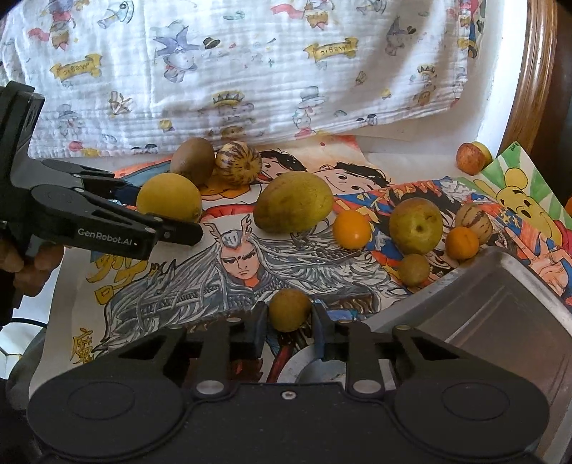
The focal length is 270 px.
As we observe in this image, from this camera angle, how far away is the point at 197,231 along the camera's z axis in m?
0.209

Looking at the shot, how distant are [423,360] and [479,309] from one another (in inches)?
7.11

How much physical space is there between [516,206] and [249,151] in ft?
1.543

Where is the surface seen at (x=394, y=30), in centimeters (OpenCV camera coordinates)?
(15.3, -31.5, 26.9)

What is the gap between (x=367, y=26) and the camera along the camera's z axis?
24.2 cm

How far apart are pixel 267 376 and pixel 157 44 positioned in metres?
0.326

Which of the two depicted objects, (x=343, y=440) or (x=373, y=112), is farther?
(x=373, y=112)

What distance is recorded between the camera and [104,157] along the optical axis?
0.283 metres

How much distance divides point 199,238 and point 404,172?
12.78 inches

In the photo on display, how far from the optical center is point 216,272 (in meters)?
0.198

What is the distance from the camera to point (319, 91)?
0.967 ft

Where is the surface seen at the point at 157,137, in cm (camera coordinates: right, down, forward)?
(-15.7, -13.1, 27.4)

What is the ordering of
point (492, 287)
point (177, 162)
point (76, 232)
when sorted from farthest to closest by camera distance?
point (177, 162), point (492, 287), point (76, 232)

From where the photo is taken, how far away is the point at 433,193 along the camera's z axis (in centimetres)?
33.6

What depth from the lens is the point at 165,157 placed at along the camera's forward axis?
12.74 inches

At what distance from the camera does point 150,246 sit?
0.148 metres

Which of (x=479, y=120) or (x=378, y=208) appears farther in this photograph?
(x=479, y=120)
